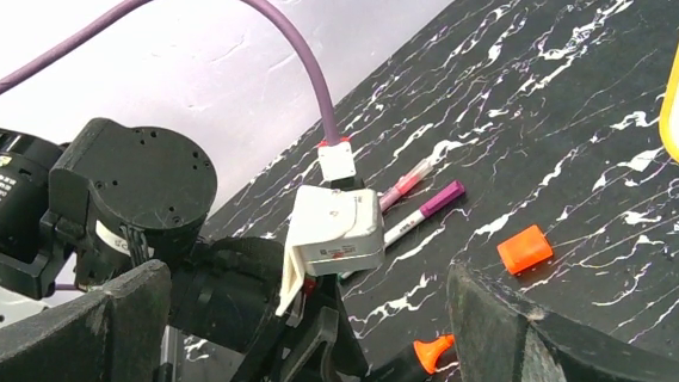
<question>If this image were rotated 180 degrees, which side of the orange cap at (524, 250) would the gripper be on, right or left?</question>
<answer>Right.</answer>
<question>In a left-right flipped copy of this image, is the gripper to the left or right of the orange cap at (524, 250)?</question>
<answer>Right.</answer>
